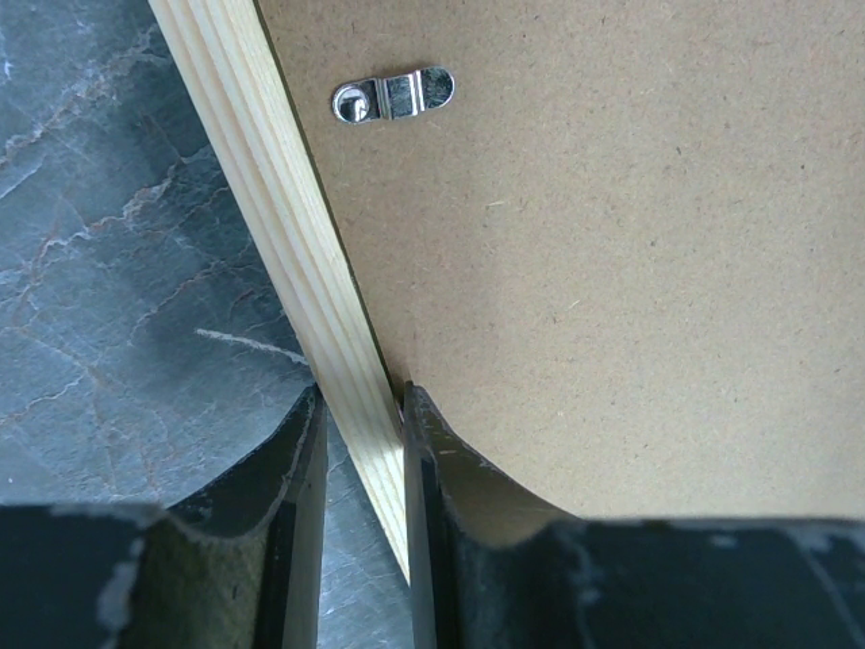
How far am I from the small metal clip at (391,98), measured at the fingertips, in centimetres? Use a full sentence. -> Measured from the fingertips, the small metal clip at (391,98) is 7.2 centimetres away.
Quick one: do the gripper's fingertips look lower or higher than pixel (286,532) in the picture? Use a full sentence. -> In the picture, the gripper's fingertips appear higher than pixel (286,532).
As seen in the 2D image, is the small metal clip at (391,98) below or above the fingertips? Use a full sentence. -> In the 2D image, the small metal clip at (391,98) is above the fingertips.
